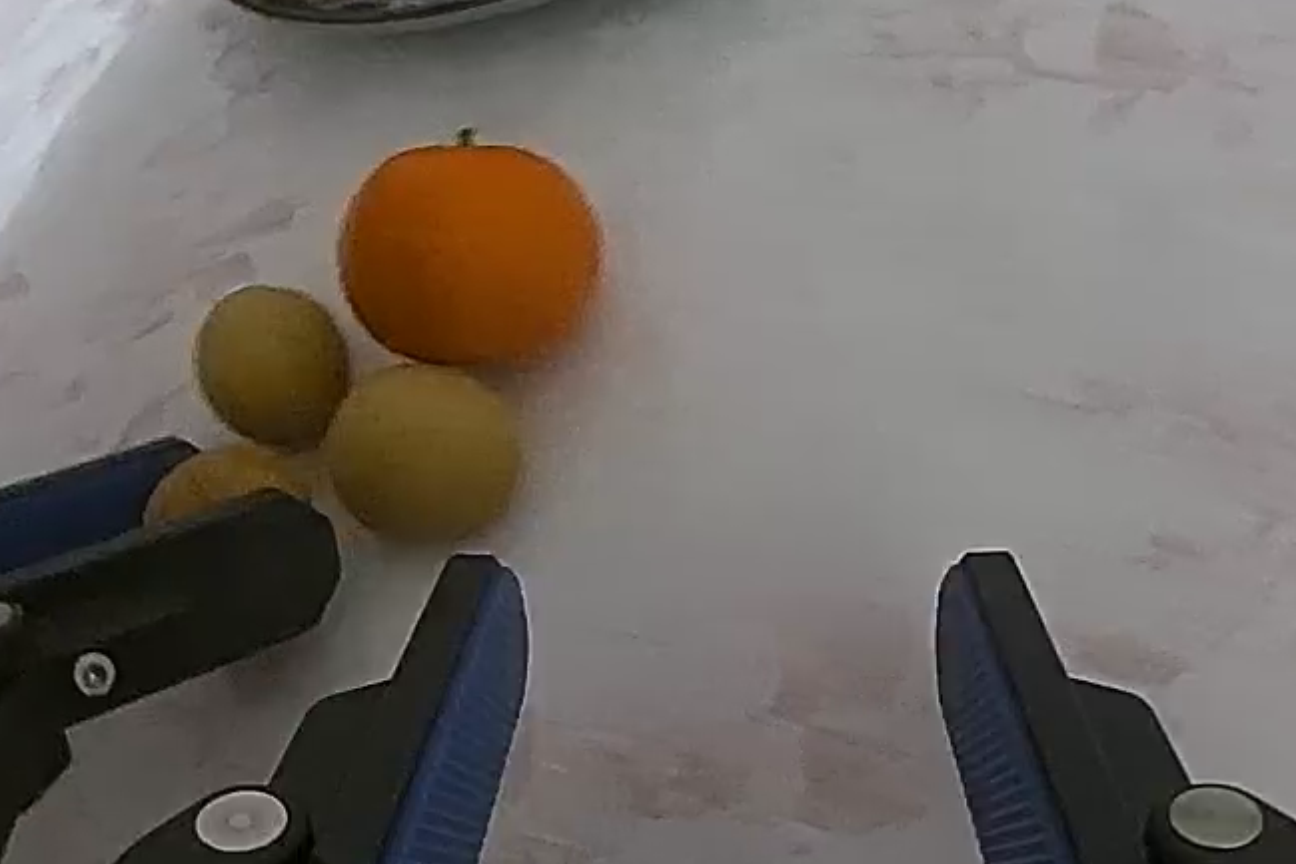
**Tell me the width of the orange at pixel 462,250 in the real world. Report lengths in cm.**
3.6 centimeters.

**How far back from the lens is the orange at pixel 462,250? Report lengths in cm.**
15.1 centimeters.

